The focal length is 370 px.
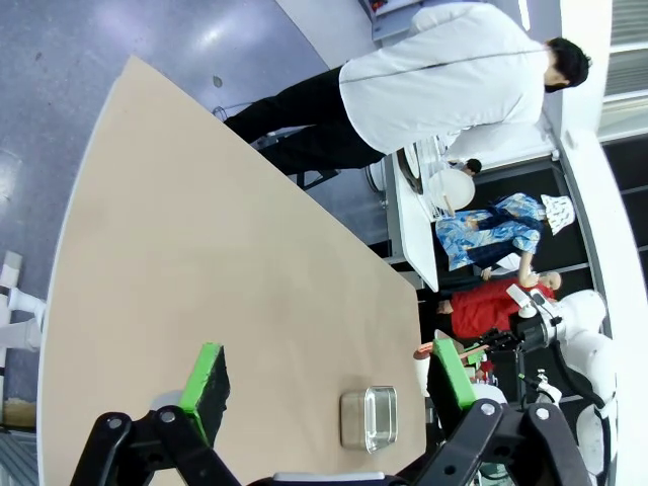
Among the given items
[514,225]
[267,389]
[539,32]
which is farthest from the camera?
[539,32]

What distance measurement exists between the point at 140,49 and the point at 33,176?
79.6cm

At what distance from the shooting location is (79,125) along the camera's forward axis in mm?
1033

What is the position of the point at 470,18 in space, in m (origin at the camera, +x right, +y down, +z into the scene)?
(0.433, -0.678, 0.876)

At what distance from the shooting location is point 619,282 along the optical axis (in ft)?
10.676

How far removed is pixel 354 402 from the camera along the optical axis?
2.027 ft

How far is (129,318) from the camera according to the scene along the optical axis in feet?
1.021

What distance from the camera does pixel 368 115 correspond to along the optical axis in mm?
1115

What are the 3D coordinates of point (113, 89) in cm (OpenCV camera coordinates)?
(-23.0, -17.4, 33.1)

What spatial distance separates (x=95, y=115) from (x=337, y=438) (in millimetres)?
1285

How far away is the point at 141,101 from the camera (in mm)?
362

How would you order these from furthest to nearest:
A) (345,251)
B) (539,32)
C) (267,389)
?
(539,32) → (345,251) → (267,389)

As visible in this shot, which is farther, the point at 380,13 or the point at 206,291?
the point at 380,13

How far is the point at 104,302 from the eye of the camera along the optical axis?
11.42 inches

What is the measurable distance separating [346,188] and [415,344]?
7.171 ft

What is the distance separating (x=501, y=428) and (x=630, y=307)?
4.599 m

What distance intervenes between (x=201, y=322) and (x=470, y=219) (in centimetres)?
198.5

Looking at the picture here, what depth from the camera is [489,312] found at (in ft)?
6.858

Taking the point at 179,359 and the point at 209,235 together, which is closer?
the point at 179,359

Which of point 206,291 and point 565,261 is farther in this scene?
point 565,261

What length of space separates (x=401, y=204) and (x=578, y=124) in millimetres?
4081

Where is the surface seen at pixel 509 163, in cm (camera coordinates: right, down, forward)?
(267.0, -122.1, 471.7)

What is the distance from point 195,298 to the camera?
15.53 inches
